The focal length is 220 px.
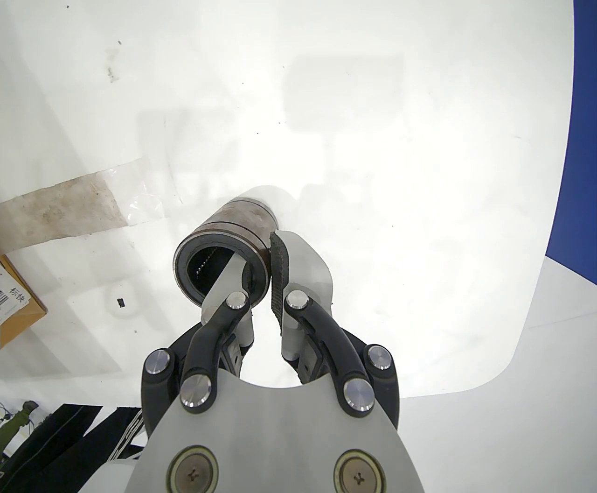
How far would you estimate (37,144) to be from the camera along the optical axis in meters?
0.182

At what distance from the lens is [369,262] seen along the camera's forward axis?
192mm

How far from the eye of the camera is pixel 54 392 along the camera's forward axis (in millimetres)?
332

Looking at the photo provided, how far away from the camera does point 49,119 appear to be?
17.2 cm

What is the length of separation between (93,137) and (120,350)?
242 mm

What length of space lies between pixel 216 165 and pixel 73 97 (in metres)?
0.120

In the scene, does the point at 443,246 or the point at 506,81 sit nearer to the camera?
the point at 506,81

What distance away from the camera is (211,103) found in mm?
156

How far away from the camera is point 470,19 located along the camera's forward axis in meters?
0.117

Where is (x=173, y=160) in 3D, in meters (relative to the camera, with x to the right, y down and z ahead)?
(-0.084, -0.065, 0.176)

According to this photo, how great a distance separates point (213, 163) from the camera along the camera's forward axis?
6.81 inches

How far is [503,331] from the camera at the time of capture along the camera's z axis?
0.669 feet

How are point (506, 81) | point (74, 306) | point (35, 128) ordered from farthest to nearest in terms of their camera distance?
1. point (74, 306)
2. point (35, 128)
3. point (506, 81)

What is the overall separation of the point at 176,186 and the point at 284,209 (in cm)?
9.0

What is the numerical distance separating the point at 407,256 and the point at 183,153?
0.656 feet

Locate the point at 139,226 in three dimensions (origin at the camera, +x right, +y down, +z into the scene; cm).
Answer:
(-12.7, -1.5, 20.3)

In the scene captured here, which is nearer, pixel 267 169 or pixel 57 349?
pixel 267 169
